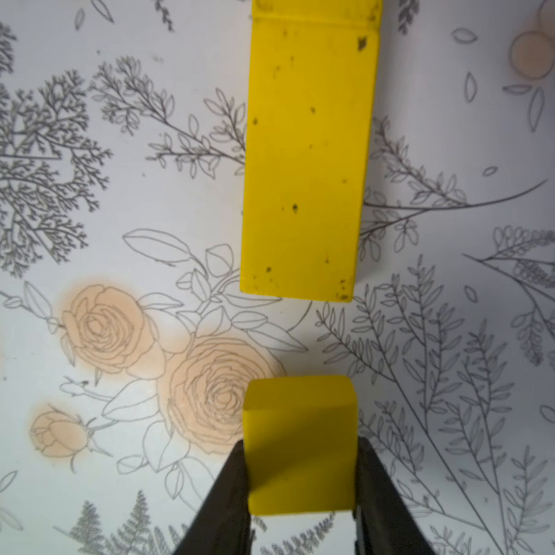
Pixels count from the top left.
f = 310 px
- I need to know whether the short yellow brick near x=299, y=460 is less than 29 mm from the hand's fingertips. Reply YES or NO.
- YES
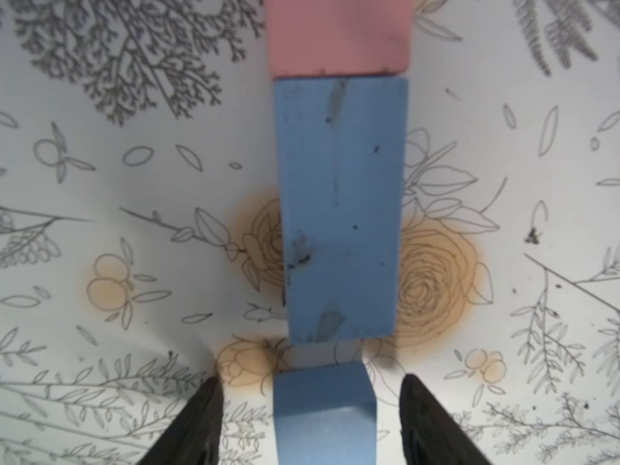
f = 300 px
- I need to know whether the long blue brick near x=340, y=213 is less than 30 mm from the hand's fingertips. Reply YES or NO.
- NO
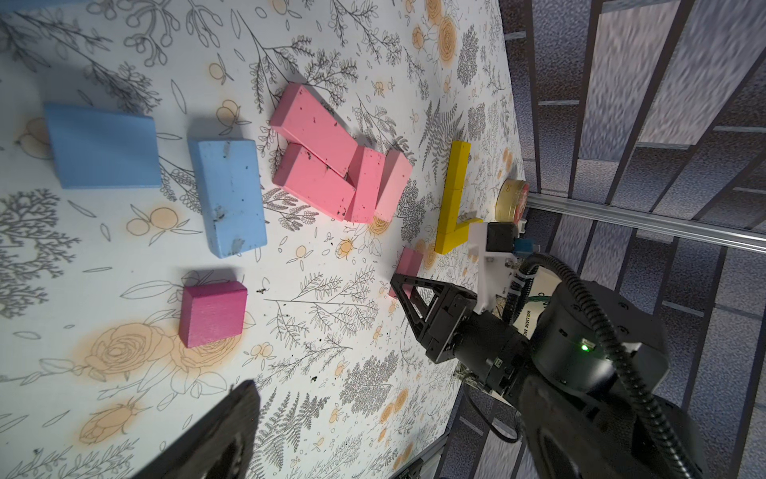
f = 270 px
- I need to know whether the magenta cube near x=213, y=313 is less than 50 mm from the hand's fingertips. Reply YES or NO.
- NO
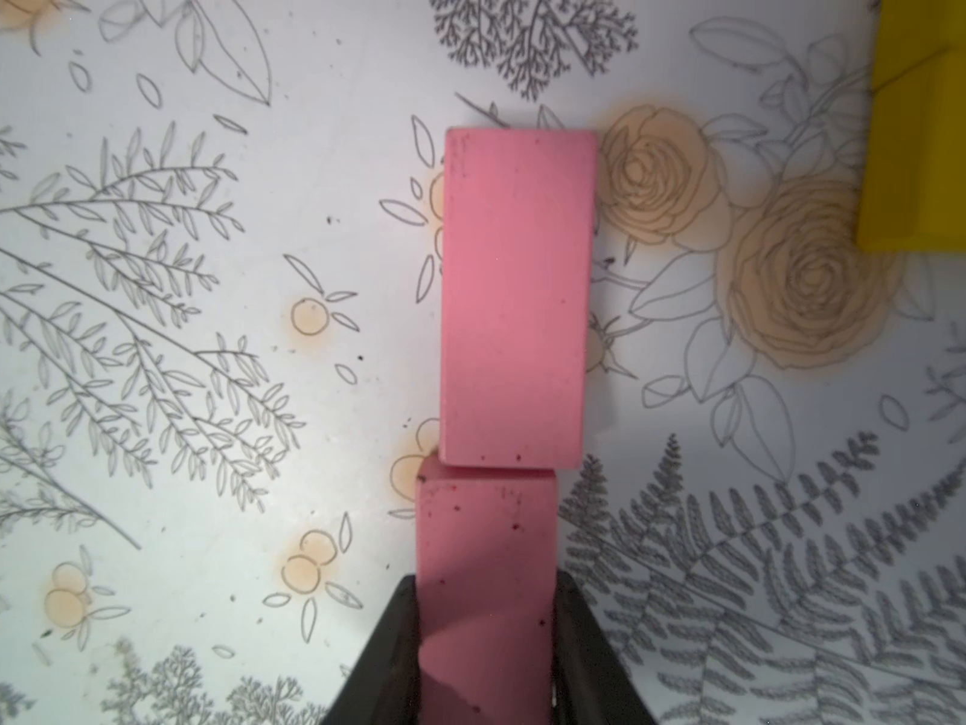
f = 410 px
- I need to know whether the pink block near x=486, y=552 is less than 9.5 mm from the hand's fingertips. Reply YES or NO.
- NO
